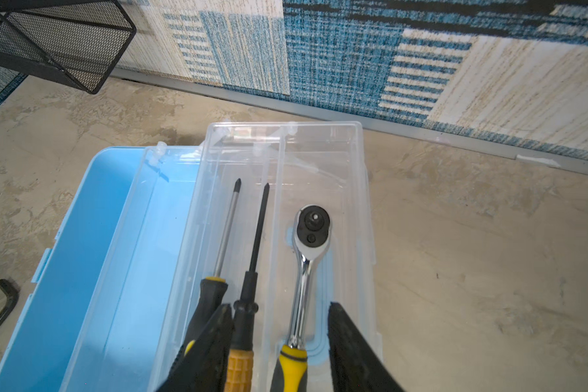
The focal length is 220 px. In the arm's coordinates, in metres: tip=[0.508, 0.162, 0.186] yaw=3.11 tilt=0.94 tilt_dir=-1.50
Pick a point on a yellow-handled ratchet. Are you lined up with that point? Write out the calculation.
Yellow-handled ratchet: pixel (305, 271)
Spot straight below the gripper: (288, 317)
Gap right in the picture ≈ 0.012 m
Gap up in the picture ≈ 0.024 m
Picture right, in the arm's axes = (cos(yaw), sin(yaw)) = (cos(3.11), sin(3.11)) = (-1.000, 0.032)
Picture up, in the arm's axes = (-sin(yaw), cos(yaw)) = (-0.032, -1.000)
Move = gap right × picture right + gap up × picture up = 0.012 × (-1.000, 0.032) + 0.024 × (-0.032, -1.000) = (-0.013, -0.024) m
New position = tip + move = (0.508, 0.162) + (-0.013, -0.024) = (0.495, 0.138) m
Distance to move = √((-0.013)² + (-0.024)²) = 0.027 m
Lined up (within 0.02 m)? 0.027 ≥ 0.02, so no
